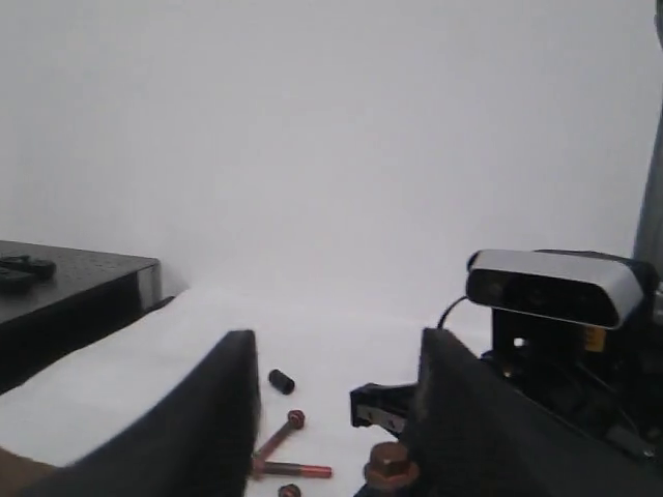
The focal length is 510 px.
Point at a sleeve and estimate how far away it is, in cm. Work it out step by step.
Location: (281, 382)
Edge pixels: (268, 373), (293, 391)
Apparent span = sqrt((293 - 268)^2 + (391 - 373)^2) = 31 px
True span: about 3.9 cm
Distance from the camera = focal length * true span / apparent span = 510 * 3.9 / 31 = 64.2 cm
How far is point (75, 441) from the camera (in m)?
0.49
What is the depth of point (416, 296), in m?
0.85
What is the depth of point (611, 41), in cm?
71.9
